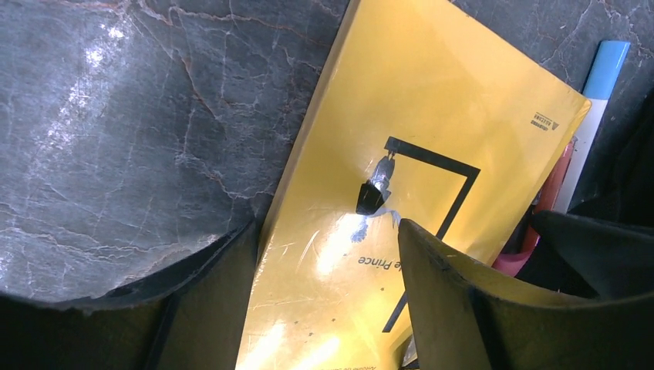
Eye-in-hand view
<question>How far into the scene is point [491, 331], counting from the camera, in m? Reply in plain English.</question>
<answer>Point [491, 331] is at a depth of 0.061 metres.</answer>
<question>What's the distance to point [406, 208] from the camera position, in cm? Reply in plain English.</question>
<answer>Point [406, 208] appears at a camera distance of 16.0 centimetres.</answer>
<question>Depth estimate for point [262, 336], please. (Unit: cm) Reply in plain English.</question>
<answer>The depth of point [262, 336] is 16.2 centimetres.</answer>
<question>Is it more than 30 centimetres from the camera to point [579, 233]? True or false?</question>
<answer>false</answer>
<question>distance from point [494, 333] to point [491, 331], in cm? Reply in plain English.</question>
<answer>The direct distance between point [494, 333] and point [491, 331] works out to 0.1 centimetres.</answer>
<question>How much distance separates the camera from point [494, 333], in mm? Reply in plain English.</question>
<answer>In camera coordinates, point [494, 333] has a depth of 60 millimetres.</answer>
